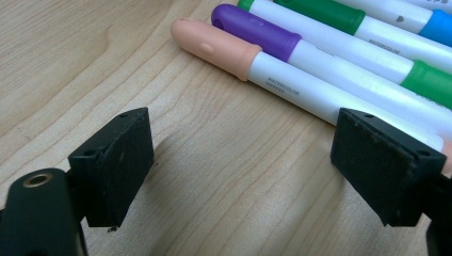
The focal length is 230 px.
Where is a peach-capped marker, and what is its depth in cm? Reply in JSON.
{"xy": [238, 56], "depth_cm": 10.5}
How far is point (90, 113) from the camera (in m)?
0.11
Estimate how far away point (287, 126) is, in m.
0.11
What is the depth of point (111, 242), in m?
0.09
